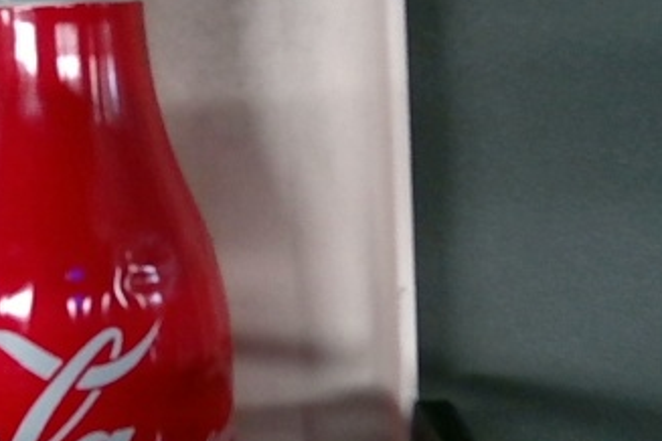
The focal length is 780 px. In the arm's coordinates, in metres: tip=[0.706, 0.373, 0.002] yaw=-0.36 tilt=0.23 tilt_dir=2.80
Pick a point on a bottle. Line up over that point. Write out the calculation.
Bottle: at (86, 330)
Where the gripper would land: (175, 416)
Error right in the picture: about -0.002 m
Error up in the picture: about 0.031 m
Picture right, in the arm's axes = (cos(yaw), sin(yaw)) = (cos(-0.36), sin(-0.36)) = (0.936, -0.352)
Picture up, in the arm's axes = (-sin(yaw), cos(yaw)) = (0.352, 0.936)
Move = error right * picture right + error up * picture up = -0.002 * (0.936, -0.352) + 0.031 * (0.352, 0.936) = (0.009, 0.030) m
New position = tip + move = (0.706, 0.373) + (0.009, 0.030) = (0.715, 0.403) m
Length of the move = sqrt(0.009^2 + 0.030^2) = 0.031 m
Already lined up (within 0.02 m)? 0.031 >= 0.02, so no
